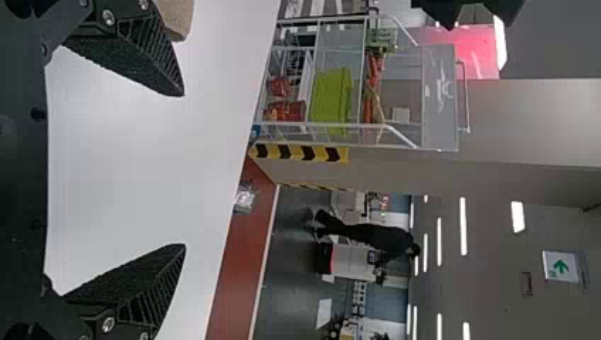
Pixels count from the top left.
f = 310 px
Of the spot at pixel 376,64 and the spot at pixel 383,102, the lower depth value goes to the spot at pixel 376,64.
Comparing the spot at pixel 323,122 with the spot at pixel 535,98, the object at greater depth is the spot at pixel 535,98.
The estimated distance from the spot at pixel 231,313 to the spot at pixel 383,102 is 6.5 ft.
Along the camera's viewing axis, the spot at pixel 234,213 is 7.3 ft out.
The distance from the camera to the spot at pixel 231,313 is 7.8 ft.
The estimated depth of the spot at pixel 581,211 from the camera is 8.3 ft.
The estimated distance from the spot at pixel 323,122 to the spot at pixel 535,98 is 5.0 ft.
